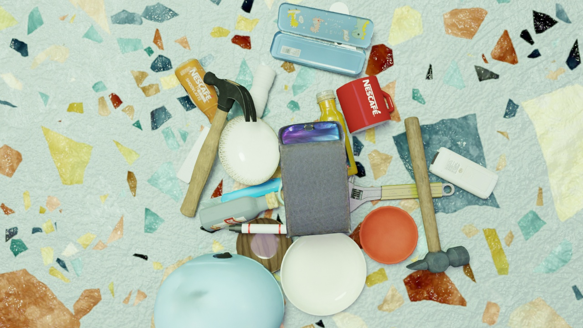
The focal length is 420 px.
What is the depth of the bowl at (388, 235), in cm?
88.8
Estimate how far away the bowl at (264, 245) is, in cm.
90.1
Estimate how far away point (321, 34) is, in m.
0.88
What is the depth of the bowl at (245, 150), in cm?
88.2
